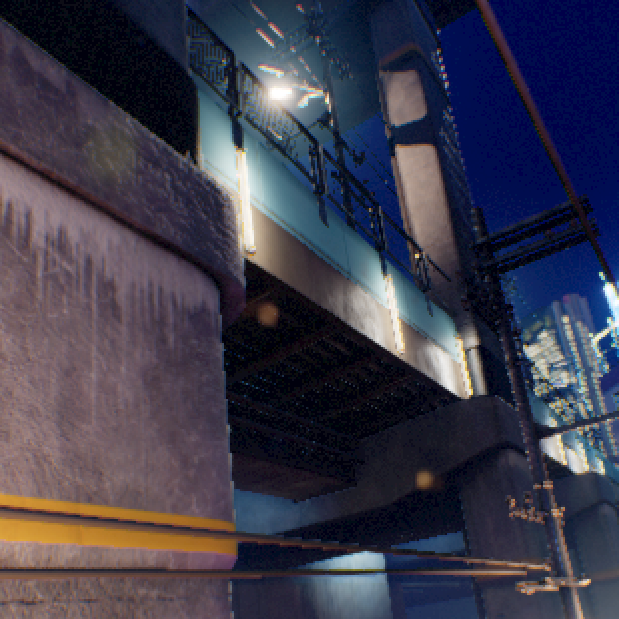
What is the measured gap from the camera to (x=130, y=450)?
5.50 meters

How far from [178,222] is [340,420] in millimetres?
10671

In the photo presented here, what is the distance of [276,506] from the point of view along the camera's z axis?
60.3 ft

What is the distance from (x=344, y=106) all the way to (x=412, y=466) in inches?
614

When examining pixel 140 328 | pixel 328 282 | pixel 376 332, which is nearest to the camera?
pixel 140 328

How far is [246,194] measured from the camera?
33.6 ft

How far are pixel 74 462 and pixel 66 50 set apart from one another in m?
4.14

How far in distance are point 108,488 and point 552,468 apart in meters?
23.8

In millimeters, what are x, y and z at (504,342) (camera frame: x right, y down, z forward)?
(2897, 531, 9286)

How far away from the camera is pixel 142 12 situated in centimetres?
851

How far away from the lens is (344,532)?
18.4 meters

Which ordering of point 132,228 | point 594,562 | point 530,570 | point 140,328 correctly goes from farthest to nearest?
point 594,562 → point 530,570 → point 132,228 → point 140,328

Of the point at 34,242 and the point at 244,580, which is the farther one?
the point at 244,580

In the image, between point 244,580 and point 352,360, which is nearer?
point 352,360

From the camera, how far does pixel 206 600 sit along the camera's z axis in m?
5.58

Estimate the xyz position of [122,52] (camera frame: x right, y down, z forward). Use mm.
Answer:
(-1995, -2706, 7701)

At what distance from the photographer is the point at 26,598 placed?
14.1 feet

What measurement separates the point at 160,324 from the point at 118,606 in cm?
270

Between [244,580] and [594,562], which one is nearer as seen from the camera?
[244,580]

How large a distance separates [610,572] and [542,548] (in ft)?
40.9

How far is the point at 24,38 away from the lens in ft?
20.8

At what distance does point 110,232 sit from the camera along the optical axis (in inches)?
252

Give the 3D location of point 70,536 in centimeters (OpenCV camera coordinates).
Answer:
(-177, 171, 469)
